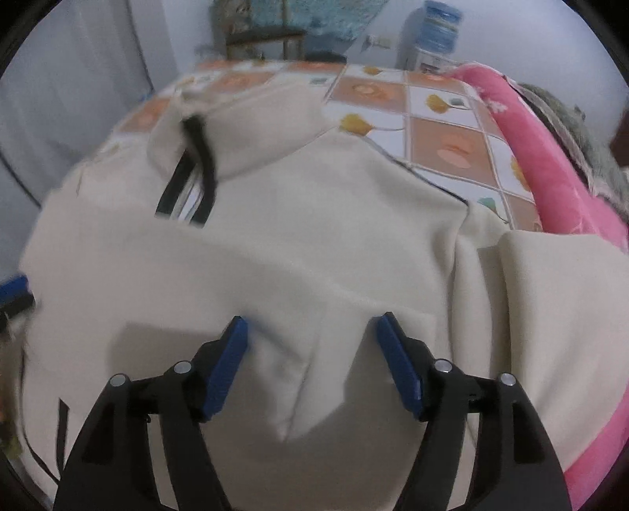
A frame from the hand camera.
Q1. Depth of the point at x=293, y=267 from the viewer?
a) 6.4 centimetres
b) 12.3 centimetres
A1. b)

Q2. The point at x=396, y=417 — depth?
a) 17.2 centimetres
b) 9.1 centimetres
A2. b)

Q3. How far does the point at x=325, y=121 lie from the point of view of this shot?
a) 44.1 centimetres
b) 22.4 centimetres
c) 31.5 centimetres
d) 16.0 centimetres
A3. d)

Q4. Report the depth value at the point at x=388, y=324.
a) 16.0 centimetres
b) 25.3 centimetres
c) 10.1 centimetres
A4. c)

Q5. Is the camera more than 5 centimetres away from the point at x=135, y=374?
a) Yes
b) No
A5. a)

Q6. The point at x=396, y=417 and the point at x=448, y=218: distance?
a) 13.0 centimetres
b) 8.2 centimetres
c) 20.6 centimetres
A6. a)

